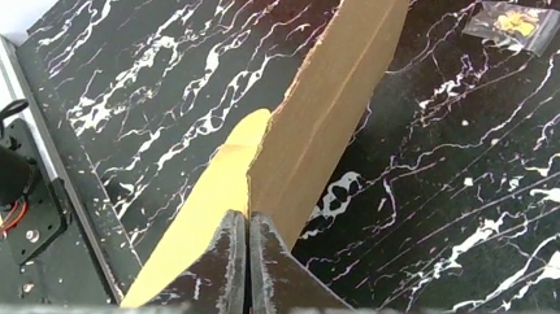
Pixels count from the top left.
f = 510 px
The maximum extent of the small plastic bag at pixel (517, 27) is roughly 6.1 cm.
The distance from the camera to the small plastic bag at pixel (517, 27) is 39.4 cm.
